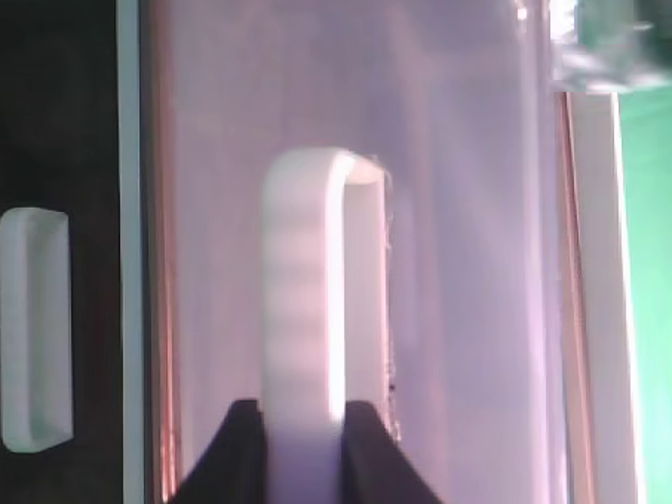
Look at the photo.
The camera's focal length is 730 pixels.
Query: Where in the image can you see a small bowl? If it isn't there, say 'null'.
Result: null
